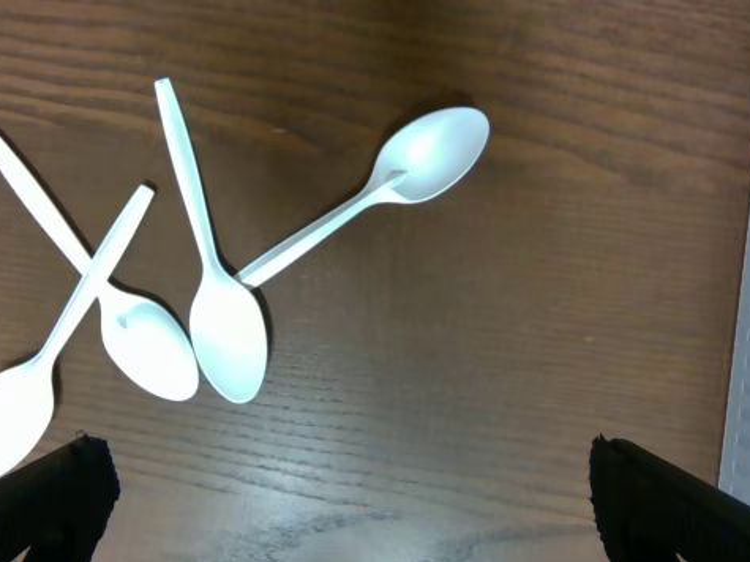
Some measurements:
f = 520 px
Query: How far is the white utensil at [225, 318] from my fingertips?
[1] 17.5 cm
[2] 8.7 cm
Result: 1
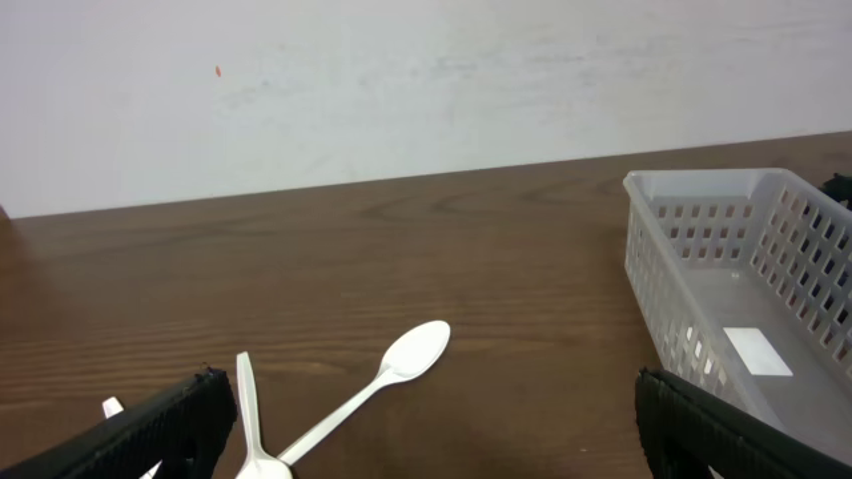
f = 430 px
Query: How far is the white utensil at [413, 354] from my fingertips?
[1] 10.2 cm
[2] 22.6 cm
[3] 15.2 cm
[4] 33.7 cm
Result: 2
